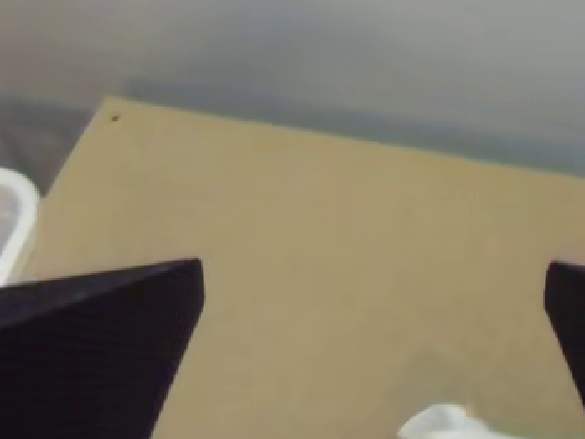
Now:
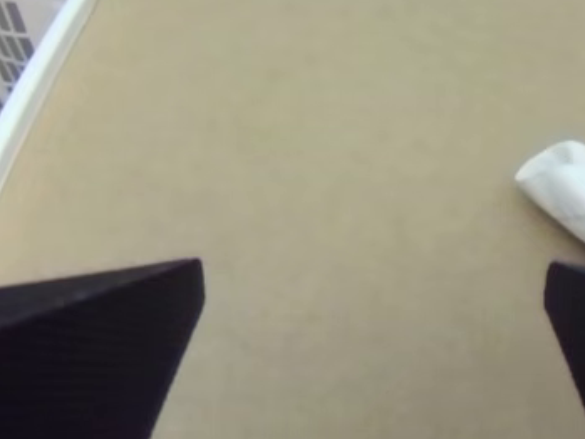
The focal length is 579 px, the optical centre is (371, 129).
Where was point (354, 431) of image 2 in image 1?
out of view
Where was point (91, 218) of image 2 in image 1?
out of view
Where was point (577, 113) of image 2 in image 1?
[469, 357]
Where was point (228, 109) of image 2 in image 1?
hidden
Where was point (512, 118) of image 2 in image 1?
[407, 366]
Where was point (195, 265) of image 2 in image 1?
on the gripper
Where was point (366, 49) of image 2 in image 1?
[280, 299]
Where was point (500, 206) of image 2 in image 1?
out of view
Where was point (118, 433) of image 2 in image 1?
on the gripper
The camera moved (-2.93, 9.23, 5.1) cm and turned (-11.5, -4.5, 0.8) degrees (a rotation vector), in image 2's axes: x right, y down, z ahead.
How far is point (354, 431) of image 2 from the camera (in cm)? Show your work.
In image 1: out of view, so can't triangulate
Estimated depth: about 24.2 cm
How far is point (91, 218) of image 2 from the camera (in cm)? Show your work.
In image 1: out of view, so can't triangulate
Estimated depth: about 29.4 cm
